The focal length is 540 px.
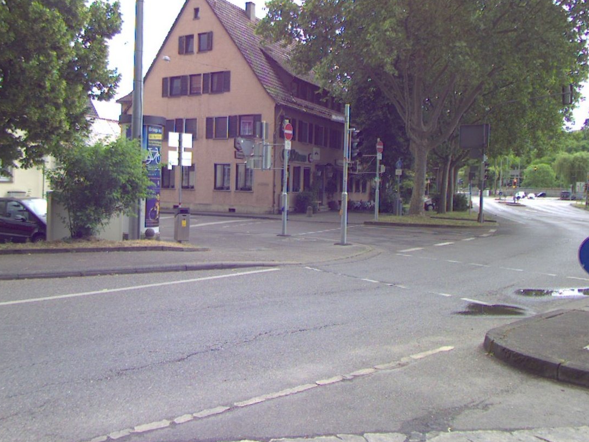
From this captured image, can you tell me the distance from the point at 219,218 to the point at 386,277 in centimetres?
1664

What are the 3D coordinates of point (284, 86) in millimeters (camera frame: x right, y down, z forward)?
(-735, -8533, 35521)

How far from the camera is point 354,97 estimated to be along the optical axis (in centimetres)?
3651

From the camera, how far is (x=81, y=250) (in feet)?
33.5

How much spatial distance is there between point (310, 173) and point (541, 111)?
604 inches

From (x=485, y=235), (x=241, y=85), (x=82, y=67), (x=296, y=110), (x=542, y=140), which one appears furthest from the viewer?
(x=542, y=140)

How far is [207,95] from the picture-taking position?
33959mm

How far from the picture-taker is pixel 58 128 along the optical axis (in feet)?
35.8

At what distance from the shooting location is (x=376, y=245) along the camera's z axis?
1565cm

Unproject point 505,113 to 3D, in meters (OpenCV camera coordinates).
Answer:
(15.29, -7.67, 41.77)

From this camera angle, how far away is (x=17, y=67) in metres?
9.63

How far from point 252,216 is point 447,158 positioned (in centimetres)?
2531

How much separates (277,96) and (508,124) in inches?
838

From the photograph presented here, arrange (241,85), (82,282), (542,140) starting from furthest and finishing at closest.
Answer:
(542,140) > (241,85) > (82,282)

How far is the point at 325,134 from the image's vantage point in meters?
40.1

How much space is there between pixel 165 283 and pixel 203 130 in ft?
89.5

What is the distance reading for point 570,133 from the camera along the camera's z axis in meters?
54.5

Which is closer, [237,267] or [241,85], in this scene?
[237,267]

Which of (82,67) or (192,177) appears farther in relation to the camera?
(192,177)

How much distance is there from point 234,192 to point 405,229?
13562 millimetres

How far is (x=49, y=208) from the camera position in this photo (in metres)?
12.7

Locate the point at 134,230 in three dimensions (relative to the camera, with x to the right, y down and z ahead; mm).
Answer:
(-4380, 262, 14311)

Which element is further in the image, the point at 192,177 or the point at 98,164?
the point at 192,177
